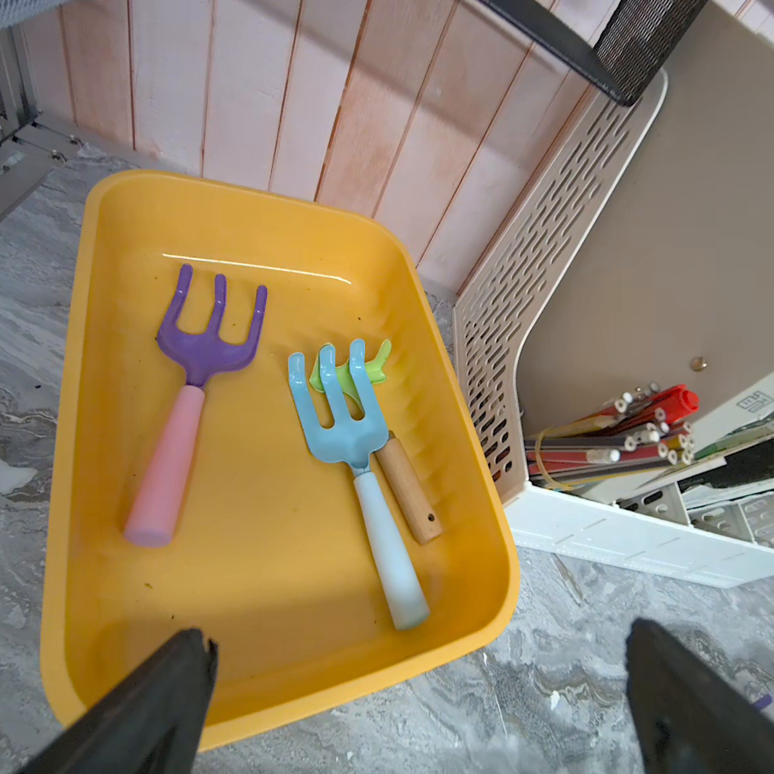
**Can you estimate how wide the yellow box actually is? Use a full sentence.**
Width-wise, the yellow box comes in at 0.244 meters.

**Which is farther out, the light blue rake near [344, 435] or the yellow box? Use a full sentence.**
Out of the light blue rake near [344, 435] and the yellow box, the one further from the camera is the light blue rake.

